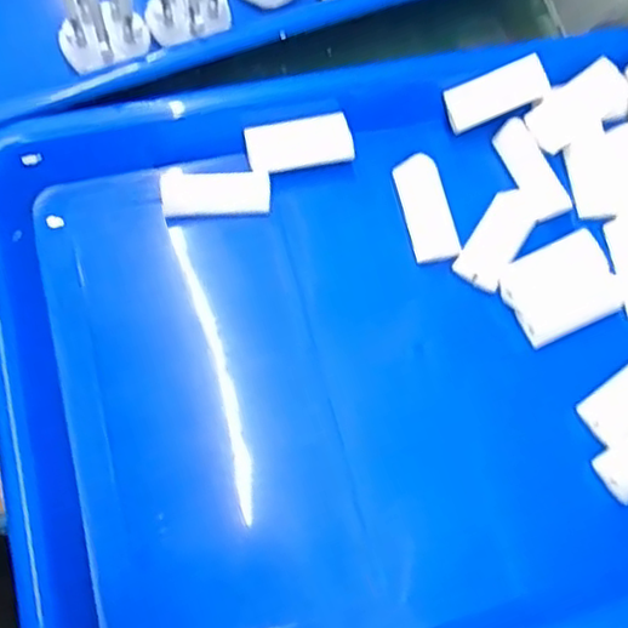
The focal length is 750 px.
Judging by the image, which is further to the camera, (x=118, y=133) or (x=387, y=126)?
(x=387, y=126)

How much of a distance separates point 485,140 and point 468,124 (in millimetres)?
13

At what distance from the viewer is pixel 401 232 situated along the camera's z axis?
1.095 ft

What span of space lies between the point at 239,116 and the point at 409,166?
0.255ft

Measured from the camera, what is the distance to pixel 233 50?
1.115ft

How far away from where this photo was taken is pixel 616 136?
1.156ft

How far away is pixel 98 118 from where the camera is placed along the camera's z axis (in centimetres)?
31.1

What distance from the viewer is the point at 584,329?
0.322 metres

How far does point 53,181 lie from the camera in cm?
32.0

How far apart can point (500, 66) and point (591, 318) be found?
0.121 m

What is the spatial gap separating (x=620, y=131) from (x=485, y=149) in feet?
0.213

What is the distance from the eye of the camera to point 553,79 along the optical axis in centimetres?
34.5

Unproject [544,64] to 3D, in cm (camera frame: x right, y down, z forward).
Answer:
(10.7, -11.5, 34.2)

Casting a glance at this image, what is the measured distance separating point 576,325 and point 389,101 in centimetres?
13.1

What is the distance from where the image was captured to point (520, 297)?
318 mm

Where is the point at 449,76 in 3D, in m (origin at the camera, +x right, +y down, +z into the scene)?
(0.062, -0.108, 0.340)

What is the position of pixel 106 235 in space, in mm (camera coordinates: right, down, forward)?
(-88, -33, 319)

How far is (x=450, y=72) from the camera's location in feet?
1.110

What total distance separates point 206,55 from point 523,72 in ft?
0.470

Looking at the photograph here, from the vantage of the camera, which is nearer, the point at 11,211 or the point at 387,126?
the point at 11,211
